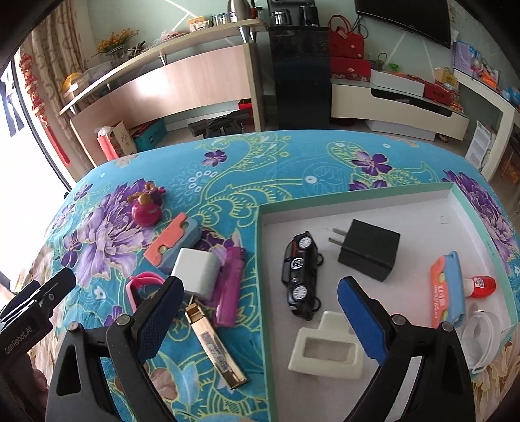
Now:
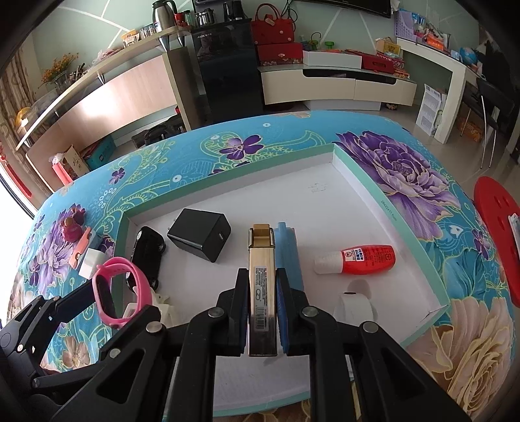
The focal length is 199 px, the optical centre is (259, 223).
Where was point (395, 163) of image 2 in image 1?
[483, 207]
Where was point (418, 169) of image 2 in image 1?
[496, 215]
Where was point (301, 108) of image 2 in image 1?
[362, 127]
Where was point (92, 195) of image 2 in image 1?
[173, 173]
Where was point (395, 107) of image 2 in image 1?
[447, 139]
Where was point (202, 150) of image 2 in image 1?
[331, 155]
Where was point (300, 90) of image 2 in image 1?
[366, 108]
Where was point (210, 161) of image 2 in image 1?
[345, 169]
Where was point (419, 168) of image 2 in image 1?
[496, 214]
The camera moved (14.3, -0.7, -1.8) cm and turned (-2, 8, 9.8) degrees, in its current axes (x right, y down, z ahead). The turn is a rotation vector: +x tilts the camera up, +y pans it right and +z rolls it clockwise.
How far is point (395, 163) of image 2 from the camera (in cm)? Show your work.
In image 1: (483, 207)
Lens distortion: too large to triangulate
Estimated depth ~ 23.7 cm
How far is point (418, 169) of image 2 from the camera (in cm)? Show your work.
In image 1: (496, 215)
Lens distortion: too large to triangulate
Estimated depth ~ 22.6 cm
